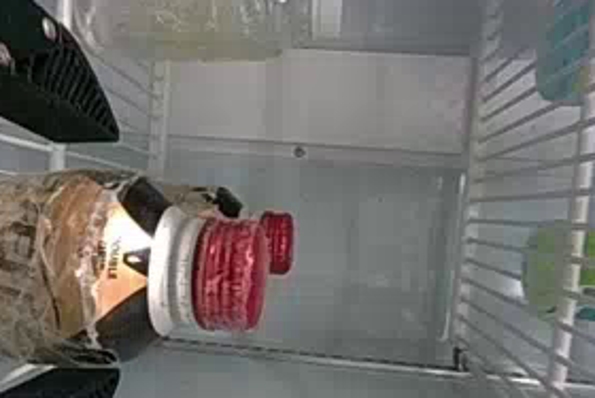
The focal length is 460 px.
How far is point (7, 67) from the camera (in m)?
0.12
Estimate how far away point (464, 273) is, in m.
0.40
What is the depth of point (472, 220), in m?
0.39
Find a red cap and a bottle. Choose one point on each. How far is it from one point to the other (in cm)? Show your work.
Red cap: at (232, 260), depth ≈ 13.6 cm
Bottle: at (56, 267), depth ≈ 13.3 cm
Offset in the image plane ≈ 5.1 cm
Depth offset = 13.6 − 13.3 = 0.3 cm
Straight-line distance = √(offset in the image plane² + depth offset²) = √(5.1² + 0.3²) = 5.1 cm
